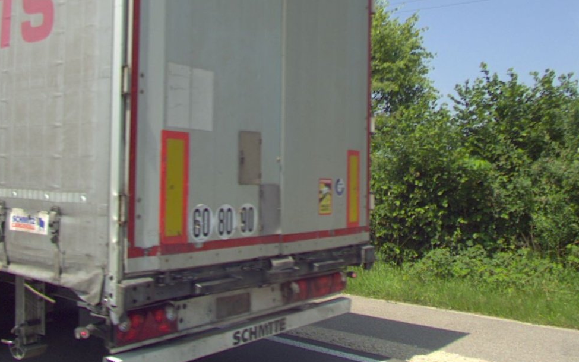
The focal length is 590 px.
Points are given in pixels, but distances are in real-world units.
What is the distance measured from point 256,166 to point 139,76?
715mm

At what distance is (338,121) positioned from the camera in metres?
2.03

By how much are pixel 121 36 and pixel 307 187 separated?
1157 mm

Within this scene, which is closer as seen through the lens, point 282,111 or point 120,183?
point 282,111

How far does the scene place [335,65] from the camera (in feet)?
6.73

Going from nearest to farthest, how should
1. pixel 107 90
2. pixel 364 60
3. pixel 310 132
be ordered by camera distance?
1. pixel 364 60
2. pixel 310 132
3. pixel 107 90

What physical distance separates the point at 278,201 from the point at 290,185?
0.26ft

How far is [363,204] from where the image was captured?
1.99 meters

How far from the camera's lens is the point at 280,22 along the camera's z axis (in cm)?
218

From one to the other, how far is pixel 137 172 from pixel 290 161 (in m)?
0.74

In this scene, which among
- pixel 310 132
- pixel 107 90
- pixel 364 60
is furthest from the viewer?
pixel 107 90

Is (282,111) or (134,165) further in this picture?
(134,165)

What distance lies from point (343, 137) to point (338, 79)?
0.65 feet

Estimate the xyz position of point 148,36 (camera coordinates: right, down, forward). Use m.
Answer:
(-0.64, -0.64, 2.62)

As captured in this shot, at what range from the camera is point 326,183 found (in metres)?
2.03

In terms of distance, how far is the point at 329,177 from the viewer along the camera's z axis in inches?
81.6

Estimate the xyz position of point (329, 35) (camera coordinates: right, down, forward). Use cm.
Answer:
(14, -49, 207)

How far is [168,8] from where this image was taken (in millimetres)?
2424

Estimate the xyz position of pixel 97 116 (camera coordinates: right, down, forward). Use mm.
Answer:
(-885, -291, 2650)

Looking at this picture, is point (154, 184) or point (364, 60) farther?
point (154, 184)

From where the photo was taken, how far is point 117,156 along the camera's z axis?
272 cm

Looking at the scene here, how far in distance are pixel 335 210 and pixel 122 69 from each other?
121 centimetres

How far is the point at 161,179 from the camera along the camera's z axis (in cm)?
240
